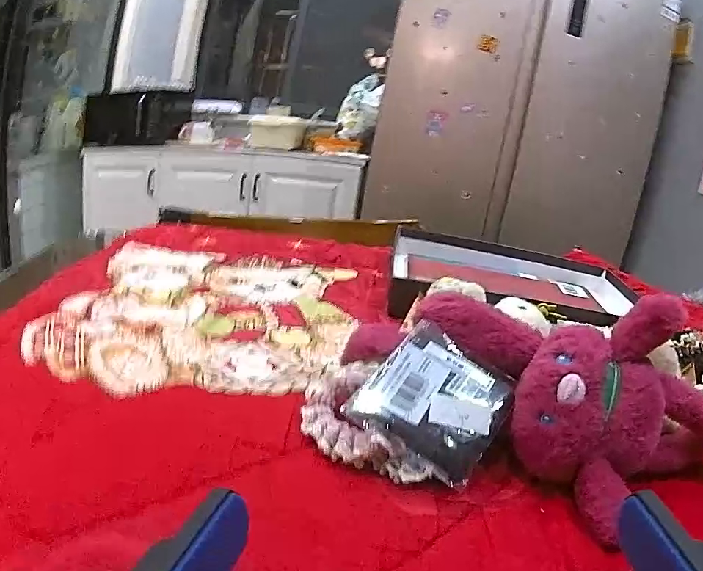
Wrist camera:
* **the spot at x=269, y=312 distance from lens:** 39.8 centimeters
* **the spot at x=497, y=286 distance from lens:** 51.6 centimeters
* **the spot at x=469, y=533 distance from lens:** 18.4 centimeters
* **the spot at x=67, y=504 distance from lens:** 17.1 centimeters
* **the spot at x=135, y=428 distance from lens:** 23.2 centimeters
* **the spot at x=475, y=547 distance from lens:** 17.6 centimeters
